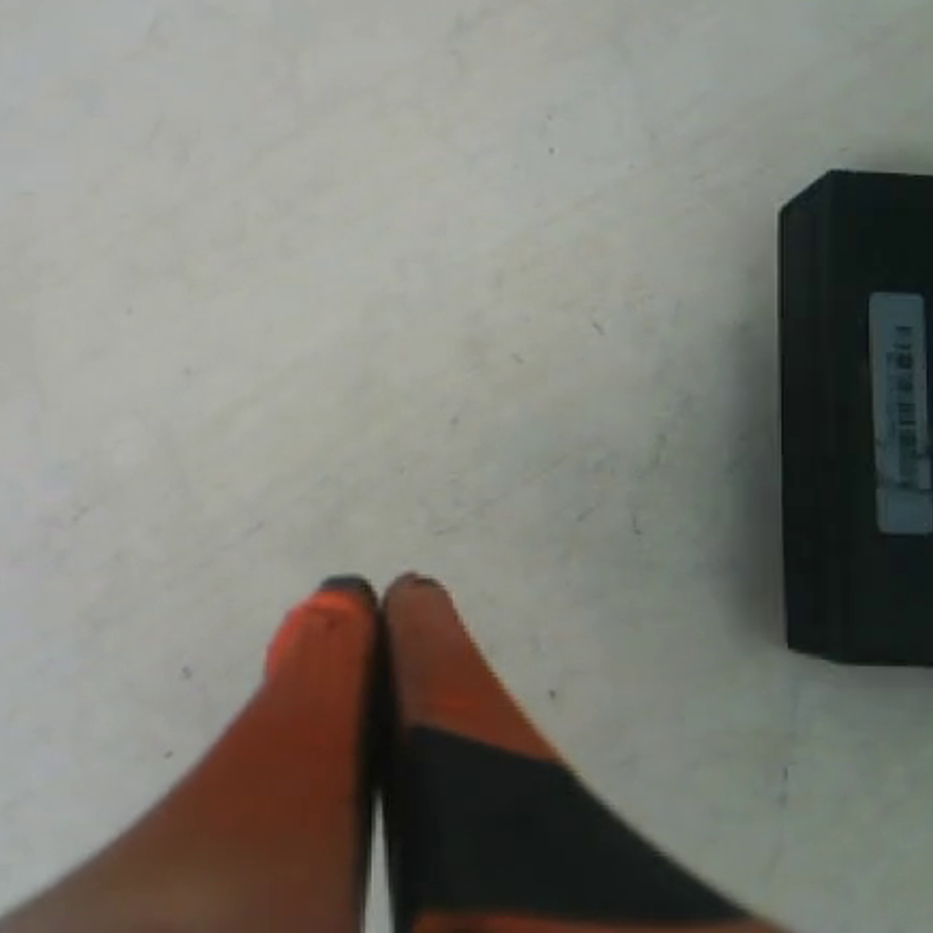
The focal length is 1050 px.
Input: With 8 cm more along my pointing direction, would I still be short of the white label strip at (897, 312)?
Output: No
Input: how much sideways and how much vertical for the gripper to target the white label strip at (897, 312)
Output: Right: 8.3 cm, up: 2.1 cm
